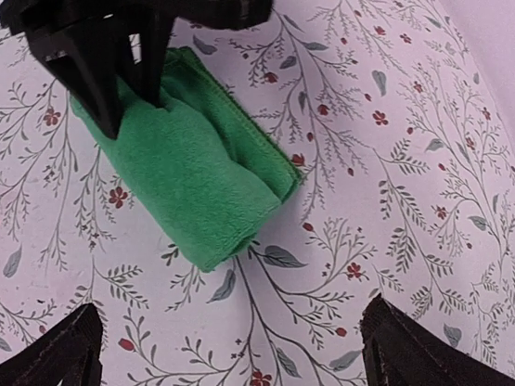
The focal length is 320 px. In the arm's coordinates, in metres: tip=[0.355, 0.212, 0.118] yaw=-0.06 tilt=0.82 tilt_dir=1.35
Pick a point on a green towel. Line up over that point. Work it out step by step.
Green towel: pixel (193, 158)
Spot straight below the gripper: (203, 299)
Gap right in the picture ≈ -0.011 m
Gap up in the picture ≈ 0.078 m
Picture right, in the arm's axes = (cos(yaw), sin(yaw)) = (cos(-0.06), sin(-0.06)) = (0.998, -0.060)
Picture up, in the arm's axes = (-sin(yaw), cos(yaw)) = (0.060, 0.998)
Move = gap right · picture right + gap up · picture up = -0.011 · (0.998, -0.060) + 0.078 · (0.060, 0.998) = (-0.006, 0.079) m
Goal = tip + move = (0.355, 0.212) + (-0.006, 0.079) = (0.349, 0.291) m
Distance to move = √((-0.006)² + 0.079²) = 0.079 m
Lined up before the move (within 0.02 m)? 0.079 ≥ 0.02, so no
